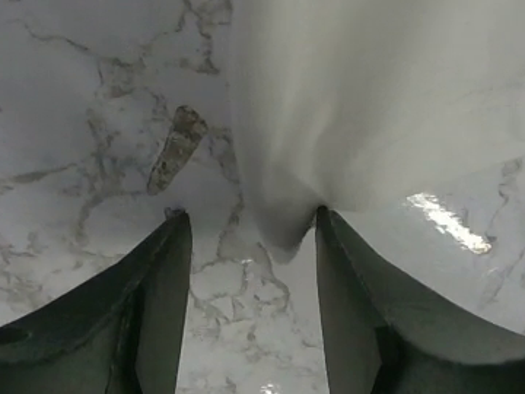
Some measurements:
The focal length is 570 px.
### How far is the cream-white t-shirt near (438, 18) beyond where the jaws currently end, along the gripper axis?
Around 0.019 metres to go.

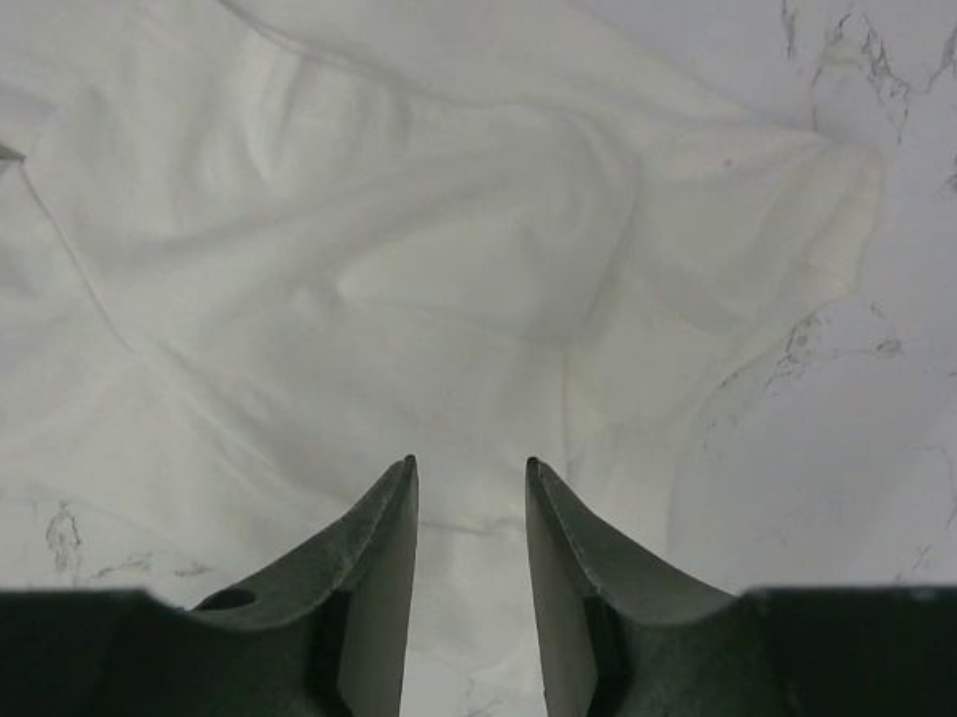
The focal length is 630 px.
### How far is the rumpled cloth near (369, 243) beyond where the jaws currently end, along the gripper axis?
Around 0.100 metres to go.

